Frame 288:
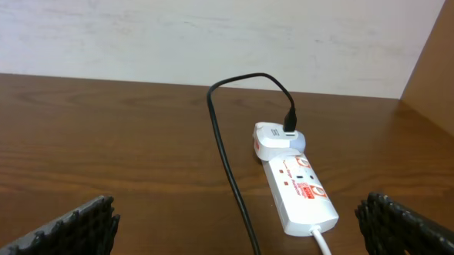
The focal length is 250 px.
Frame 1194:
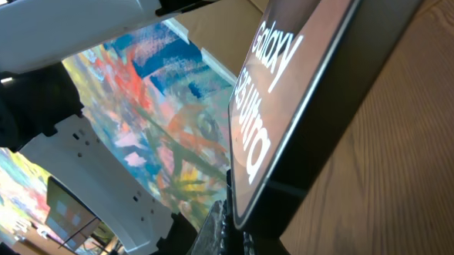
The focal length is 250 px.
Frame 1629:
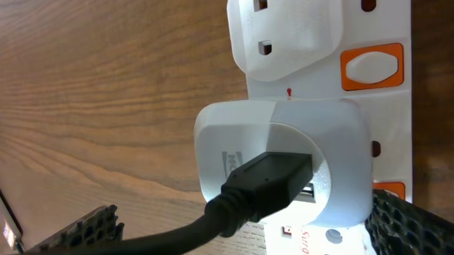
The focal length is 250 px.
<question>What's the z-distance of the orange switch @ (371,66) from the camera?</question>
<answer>9.1 cm, roughly.</answer>
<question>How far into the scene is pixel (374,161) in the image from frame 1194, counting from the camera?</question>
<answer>35.0 cm or so.</answer>
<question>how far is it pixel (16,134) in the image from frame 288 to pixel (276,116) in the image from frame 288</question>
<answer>Somewhere around 46.1 cm.</answer>
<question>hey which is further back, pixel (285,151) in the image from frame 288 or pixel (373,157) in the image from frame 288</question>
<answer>The more distant is pixel (373,157) in the image from frame 288.</answer>
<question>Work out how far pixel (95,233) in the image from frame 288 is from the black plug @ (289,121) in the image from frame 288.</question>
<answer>Around 30.7 cm.</answer>
